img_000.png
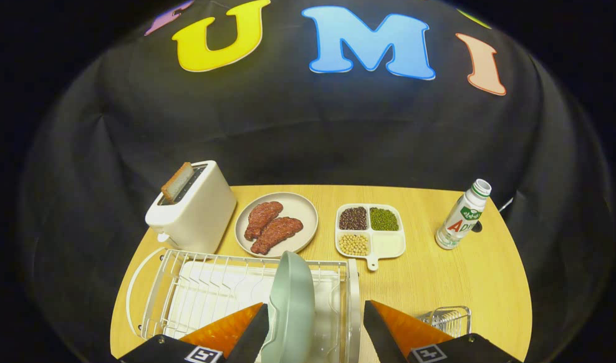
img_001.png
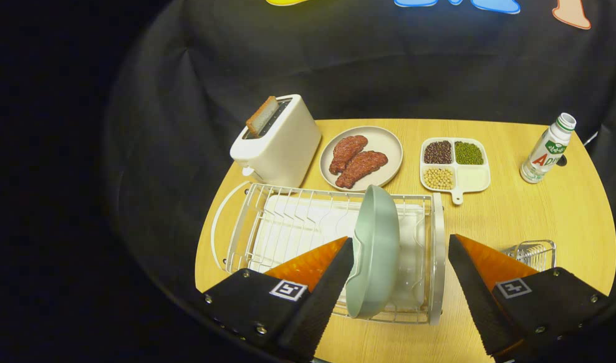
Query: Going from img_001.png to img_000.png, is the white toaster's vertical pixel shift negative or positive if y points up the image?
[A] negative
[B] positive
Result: [A] negative
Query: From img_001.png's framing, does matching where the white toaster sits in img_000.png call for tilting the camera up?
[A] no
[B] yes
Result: [B] yes
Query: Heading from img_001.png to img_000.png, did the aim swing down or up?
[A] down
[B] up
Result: [B] up
